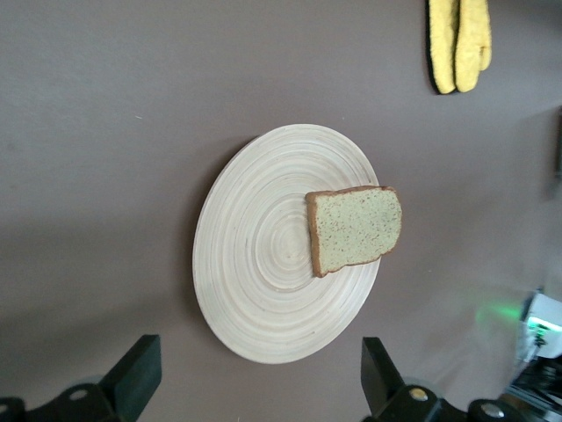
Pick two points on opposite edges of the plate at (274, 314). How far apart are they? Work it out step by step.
True span: about 29.2 cm
Opposite edges: (286, 126), (286, 361)
Span in pixels = 361 - 126 = 235 px
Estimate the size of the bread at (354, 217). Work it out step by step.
True span: about 11.0 cm
Opposite edges: (351, 188), (360, 264)
Span in pixels = sqrt((360 - 351)^2 + (264 - 188)^2) = 77 px
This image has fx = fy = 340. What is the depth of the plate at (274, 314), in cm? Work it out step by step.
Depth = focal length * true span / span in pixels = 340 * 29.2 / 235 = 42.2 cm
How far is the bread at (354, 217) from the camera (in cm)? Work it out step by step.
Depth = focal length * true span / span in pixels = 340 * 11.0 / 77 = 48.6 cm
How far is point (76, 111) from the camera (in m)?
0.292
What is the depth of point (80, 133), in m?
0.296
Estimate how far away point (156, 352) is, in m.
0.145
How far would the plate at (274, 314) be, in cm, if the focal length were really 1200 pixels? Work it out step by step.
Depth = focal length * true span / span in pixels = 1200 * 29.2 / 235 = 149.1 cm
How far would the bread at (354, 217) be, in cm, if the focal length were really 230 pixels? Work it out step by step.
Depth = focal length * true span / span in pixels = 230 * 11.0 / 77 = 32.9 cm
